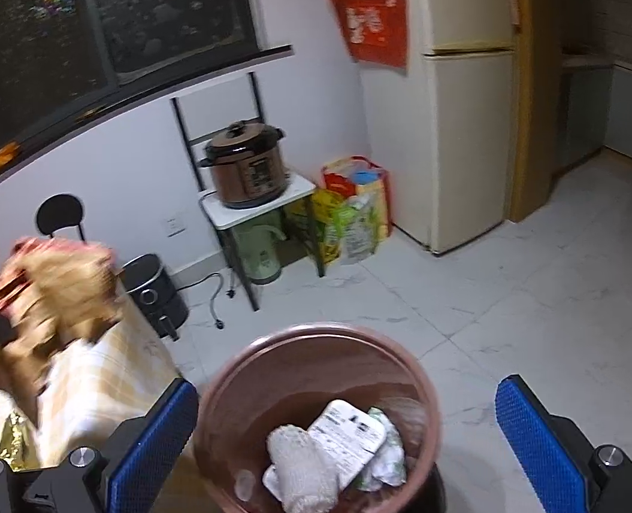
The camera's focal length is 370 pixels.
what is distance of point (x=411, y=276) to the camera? Around 1.50 m.
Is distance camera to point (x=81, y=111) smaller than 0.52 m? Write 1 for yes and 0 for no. 0
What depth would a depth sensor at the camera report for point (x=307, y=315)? Around 1.44 m.
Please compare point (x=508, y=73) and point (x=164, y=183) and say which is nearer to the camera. Point (x=508, y=73).
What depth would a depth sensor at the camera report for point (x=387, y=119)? Around 1.44 m.
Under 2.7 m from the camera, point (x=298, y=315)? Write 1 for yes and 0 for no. 1
